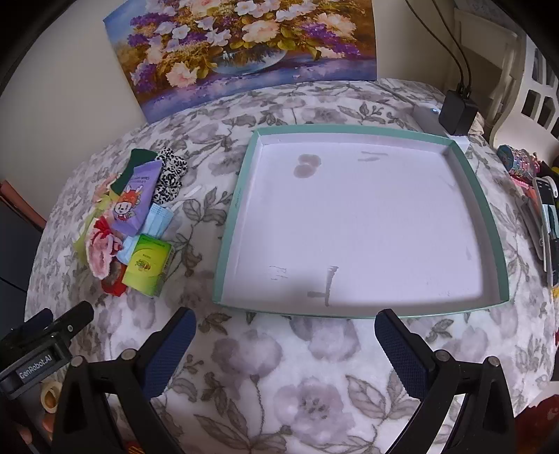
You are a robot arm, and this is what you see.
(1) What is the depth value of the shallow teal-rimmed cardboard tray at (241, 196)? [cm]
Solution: 22.7
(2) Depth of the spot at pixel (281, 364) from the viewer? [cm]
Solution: 16.7
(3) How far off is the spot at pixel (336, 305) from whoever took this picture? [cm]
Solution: 18.1
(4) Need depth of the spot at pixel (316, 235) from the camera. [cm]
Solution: 21.2
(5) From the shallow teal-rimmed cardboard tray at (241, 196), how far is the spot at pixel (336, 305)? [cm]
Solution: 14.9
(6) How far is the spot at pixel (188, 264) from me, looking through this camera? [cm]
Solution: 22.5
